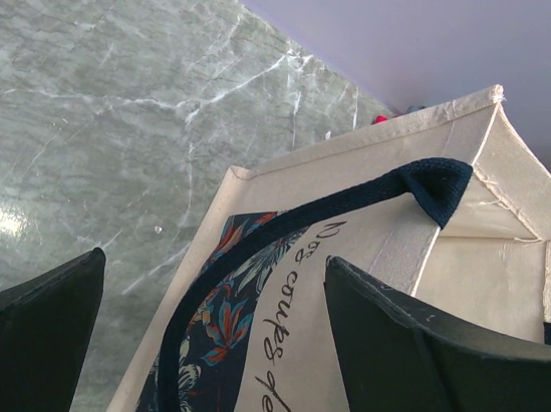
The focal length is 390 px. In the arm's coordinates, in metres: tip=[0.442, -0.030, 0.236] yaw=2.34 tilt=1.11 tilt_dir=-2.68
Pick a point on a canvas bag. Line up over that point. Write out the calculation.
Canvas bag: pixel (489, 256)
Going straight down, the gripper lands at: (84, 265)
Error right in the picture ≈ 0.245 m
Error up in the picture ≈ 0.011 m
Picture right, in the arm's axes = (cos(yaw), sin(yaw)) = (cos(2.34), sin(2.34)) = (-0.696, 0.718)
Picture up, in the arm's axes = (-sin(yaw), cos(yaw)) = (-0.718, -0.696)
Move = error right × picture right + error up × picture up = 0.245 × (-0.696, 0.718) + 0.011 × (-0.718, -0.696) = (-0.178, 0.168) m
Target = tip + move = (0.442, -0.030) + (-0.178, 0.168) = (0.264, 0.138) m
Distance to move = √((-0.178)² + 0.168²) = 0.245 m
Lined up to begin with (within 0.02 m)? 0.245 ≥ 0.02, so no
